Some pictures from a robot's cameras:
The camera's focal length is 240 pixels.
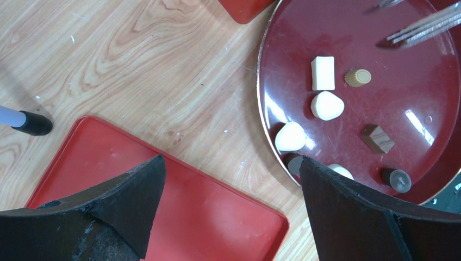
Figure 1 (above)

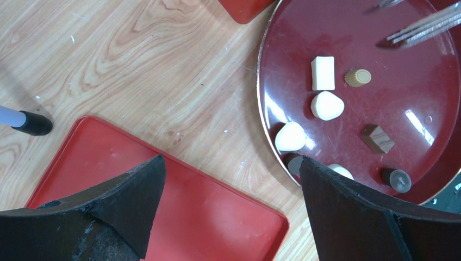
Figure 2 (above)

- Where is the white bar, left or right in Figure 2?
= left
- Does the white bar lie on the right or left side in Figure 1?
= left
